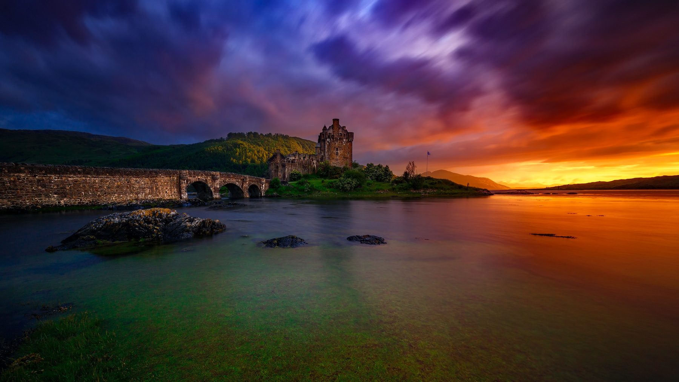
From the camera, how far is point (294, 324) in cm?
470

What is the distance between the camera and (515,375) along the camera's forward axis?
11.0 ft

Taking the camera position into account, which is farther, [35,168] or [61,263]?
[35,168]

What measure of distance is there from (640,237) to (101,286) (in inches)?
942

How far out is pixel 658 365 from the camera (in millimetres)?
3607

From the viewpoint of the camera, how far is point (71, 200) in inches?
928

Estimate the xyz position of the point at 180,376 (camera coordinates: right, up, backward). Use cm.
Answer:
(-216, -252, -329)

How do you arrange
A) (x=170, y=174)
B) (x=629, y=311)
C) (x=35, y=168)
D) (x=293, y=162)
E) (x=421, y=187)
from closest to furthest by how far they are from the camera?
(x=629, y=311)
(x=35, y=168)
(x=170, y=174)
(x=421, y=187)
(x=293, y=162)

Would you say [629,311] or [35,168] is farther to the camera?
[35,168]

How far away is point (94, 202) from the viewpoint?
25094mm

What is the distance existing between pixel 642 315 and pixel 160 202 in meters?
36.7

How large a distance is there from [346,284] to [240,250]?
5.85 metres

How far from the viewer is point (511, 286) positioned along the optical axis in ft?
21.7

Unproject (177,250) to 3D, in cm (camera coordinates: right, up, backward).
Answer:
(-689, -252, -1034)

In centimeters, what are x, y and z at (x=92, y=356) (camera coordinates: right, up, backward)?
(-367, -245, -360)

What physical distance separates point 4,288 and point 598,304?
15.0 meters

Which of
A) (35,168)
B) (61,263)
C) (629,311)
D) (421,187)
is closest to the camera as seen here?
(629,311)

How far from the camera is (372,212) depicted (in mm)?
27453

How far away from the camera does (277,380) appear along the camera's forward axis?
10.6 feet

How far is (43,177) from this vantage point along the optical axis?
71.9 ft

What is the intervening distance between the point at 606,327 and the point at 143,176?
1483 inches

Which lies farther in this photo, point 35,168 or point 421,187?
point 421,187

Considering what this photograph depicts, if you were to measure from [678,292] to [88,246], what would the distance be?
20.2 meters
